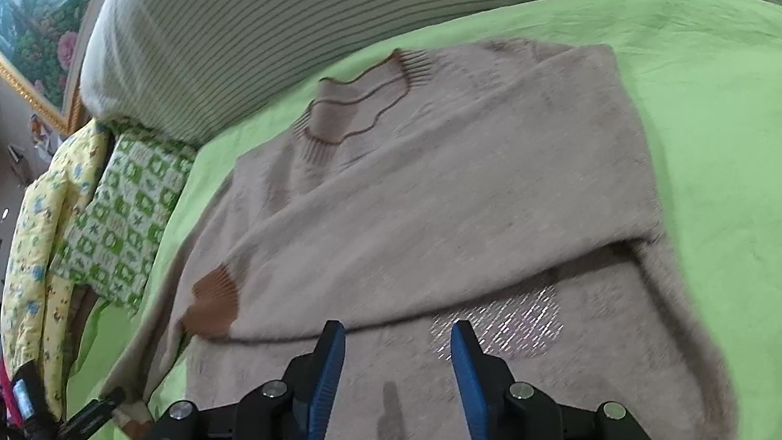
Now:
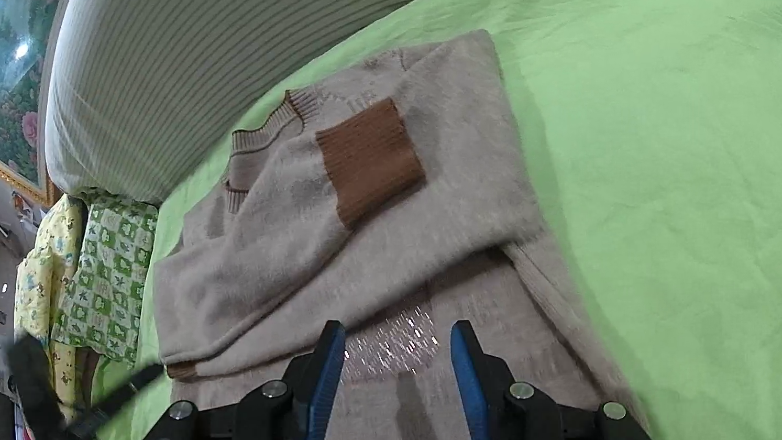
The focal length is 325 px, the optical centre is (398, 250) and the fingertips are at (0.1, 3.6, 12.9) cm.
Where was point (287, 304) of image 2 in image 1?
[381, 272]
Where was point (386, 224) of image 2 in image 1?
[514, 205]
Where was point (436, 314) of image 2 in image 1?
[560, 298]
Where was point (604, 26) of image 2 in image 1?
[705, 75]
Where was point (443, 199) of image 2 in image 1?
[581, 190]
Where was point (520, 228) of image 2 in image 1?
[655, 230]
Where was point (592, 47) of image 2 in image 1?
[697, 90]
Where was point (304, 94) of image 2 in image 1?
[417, 57]
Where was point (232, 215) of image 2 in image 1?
[308, 166]
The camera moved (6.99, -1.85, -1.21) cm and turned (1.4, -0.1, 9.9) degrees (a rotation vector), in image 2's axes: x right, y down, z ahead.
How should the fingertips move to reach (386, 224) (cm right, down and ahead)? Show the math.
Same point in image 1: (514, 205)
Lens distortion: small
Corrected for the turn = (514, 205) rotated by (-1.4, 0.1, -9.9) degrees = (505, 194)
Disparity in x = 505 - 386 = 119 px
Pixels from centre = 505 - 398 = 107 px
Depth = (focal length · move right - pixels from centre · move ahead) / disparity = (325 · 6.99 - 107 · (-1.21)) / 119 = (2271.75 - (-129.47)) / 119 = 2401.22 / 119 = 20.2 cm
Right of the camera = (x - centre x) · depth / focal length = (386 - 398) · 20.2 / 325 = -0.7 cm
Down from the camera = (y - centre y) · depth / focal length = (224 - 250) · 20.2 / 325 = -1.6 cm
From the fingertips = (right, down, depth) - fingertips = (-0.7, -1.6, 20.2) - (0.1, 3.6, 12.9) = (-0.8, -5.2, 7.3) cm
Between the fingers? no
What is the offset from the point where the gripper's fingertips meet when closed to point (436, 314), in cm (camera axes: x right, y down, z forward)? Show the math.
Same point in image 1: (560, 298)
Lens distortion: too large to triangulate
Depth by eye ≈ 16.3 cm
Right of the camera = (x - centre x) · depth / focal length = (436 - 398) · 16.3 / 325 = 1.9 cm
Down from the camera = (y - centre y) · depth / focal length = (314 - 250) · 16.3 / 325 = 3.2 cm
From the fingertips = (right, down, depth) - fingertips = (1.9, 3.2, 16.3) - (0.1, 3.6, 12.9) = (1.8, -0.4, 3.4) cm
Between the fingers? no
